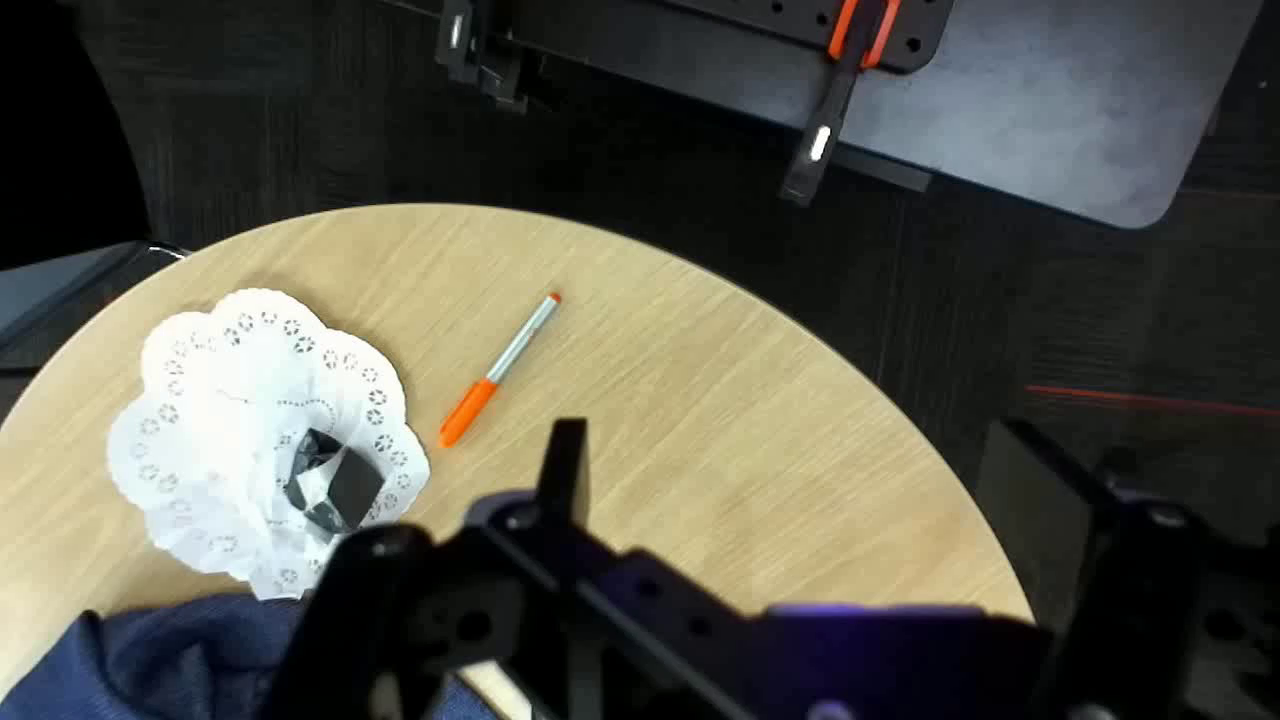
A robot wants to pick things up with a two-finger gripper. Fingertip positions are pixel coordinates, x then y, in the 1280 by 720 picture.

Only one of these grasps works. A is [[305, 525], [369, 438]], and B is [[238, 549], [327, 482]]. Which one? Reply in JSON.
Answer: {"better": "A", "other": "finger_hits_object"}

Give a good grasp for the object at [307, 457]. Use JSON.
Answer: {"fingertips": [[284, 509], [379, 446]]}

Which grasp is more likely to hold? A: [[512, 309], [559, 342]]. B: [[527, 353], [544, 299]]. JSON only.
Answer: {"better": "A", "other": "too_narrow"}

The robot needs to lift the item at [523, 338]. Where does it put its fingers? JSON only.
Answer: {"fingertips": [[498, 337], [532, 366]]}

